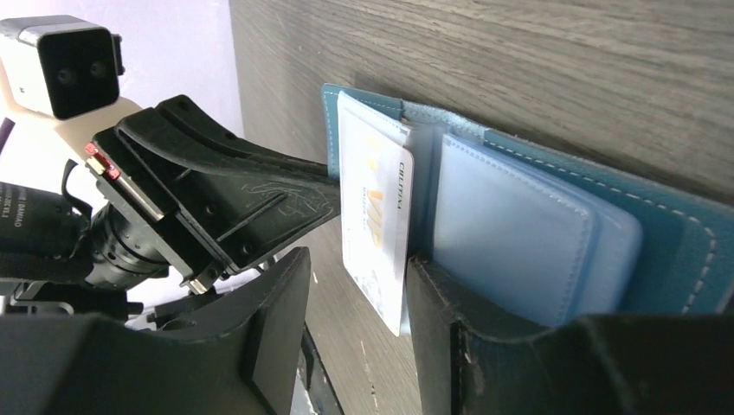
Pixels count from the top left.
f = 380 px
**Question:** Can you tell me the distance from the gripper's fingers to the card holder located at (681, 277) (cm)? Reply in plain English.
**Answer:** Measured at the fingertips, my distance to the card holder located at (681, 277) is 10.2 cm.

